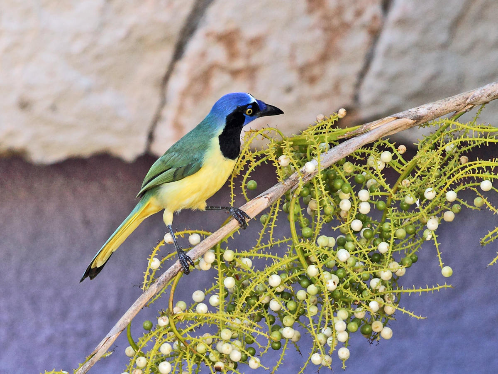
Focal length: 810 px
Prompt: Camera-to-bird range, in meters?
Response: Somewhere near 0.778 meters.

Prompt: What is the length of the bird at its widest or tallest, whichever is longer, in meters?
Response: It's 0.245 meters long.

